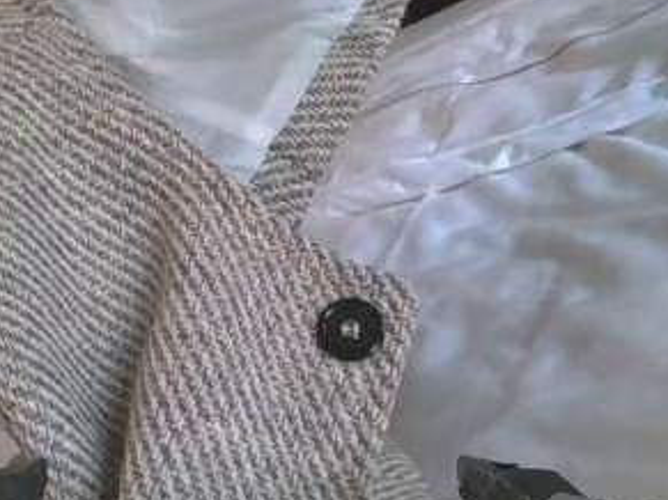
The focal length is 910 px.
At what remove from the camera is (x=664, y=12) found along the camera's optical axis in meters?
0.810

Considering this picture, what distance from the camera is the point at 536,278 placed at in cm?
51.5

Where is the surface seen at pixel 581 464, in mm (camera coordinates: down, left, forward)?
(80, -90, 348)

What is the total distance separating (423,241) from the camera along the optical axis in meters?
0.667

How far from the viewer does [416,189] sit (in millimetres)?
773

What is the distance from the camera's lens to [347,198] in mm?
812

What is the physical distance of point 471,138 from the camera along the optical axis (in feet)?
2.607

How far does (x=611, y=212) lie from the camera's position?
0.543 meters

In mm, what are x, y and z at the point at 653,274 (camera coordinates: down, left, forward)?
(12, -149, 452)

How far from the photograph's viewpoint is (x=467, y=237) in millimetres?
638

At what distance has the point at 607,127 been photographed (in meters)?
0.686

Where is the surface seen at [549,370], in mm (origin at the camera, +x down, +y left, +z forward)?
(54, -94, 416)
